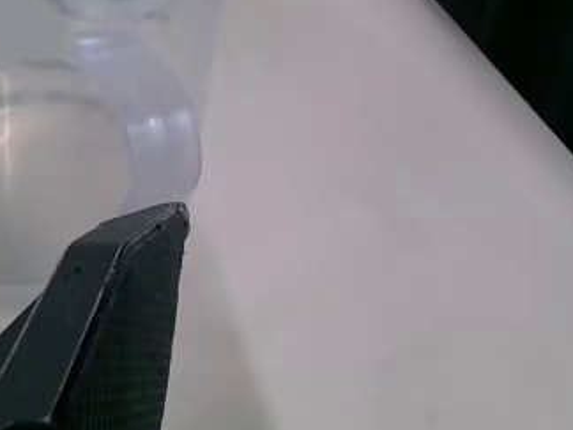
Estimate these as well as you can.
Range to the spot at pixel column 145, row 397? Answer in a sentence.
The camera's distance to the spot at pixel column 145, row 397 comes out to 77 mm.
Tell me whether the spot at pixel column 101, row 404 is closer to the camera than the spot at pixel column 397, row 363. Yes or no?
yes
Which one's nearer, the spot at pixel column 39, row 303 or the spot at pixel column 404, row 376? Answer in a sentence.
Of the spot at pixel column 39, row 303 and the spot at pixel column 404, row 376, nearest the camera position is the spot at pixel column 39, row 303.
